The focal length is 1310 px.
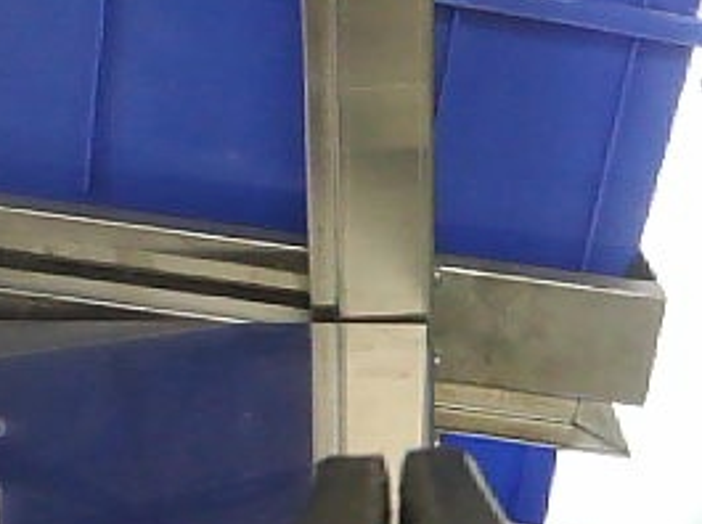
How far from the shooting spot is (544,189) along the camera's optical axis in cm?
74.2

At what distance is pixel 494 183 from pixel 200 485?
0.30 meters

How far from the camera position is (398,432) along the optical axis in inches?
21.52

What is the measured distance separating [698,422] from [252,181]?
193.7cm

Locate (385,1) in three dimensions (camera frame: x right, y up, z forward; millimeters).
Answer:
(16, 123, 610)

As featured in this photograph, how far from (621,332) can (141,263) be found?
0.27 metres

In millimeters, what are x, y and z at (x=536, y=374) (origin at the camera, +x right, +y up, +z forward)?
(104, -63, 733)

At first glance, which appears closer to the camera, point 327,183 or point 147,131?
point 327,183

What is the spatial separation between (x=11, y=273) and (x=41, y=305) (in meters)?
0.03

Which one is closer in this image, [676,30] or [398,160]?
[398,160]

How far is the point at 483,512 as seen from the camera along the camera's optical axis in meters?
0.11

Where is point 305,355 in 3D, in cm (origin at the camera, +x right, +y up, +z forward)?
(-2.1, -4.5, 62.0)

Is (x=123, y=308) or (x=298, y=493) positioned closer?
(x=298, y=493)

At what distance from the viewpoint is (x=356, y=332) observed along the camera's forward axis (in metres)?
0.65

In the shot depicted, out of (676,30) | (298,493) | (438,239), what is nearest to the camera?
(298,493)

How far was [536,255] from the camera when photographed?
75.5 cm

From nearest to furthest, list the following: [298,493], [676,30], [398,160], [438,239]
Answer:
[298,493], [398,160], [676,30], [438,239]

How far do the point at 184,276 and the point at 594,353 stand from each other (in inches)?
9.08

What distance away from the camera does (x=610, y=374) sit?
2.388 ft

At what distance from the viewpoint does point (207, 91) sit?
72.7 centimetres

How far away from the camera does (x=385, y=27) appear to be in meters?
0.61

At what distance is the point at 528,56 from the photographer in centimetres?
71.5

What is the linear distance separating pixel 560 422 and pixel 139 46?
32.4cm
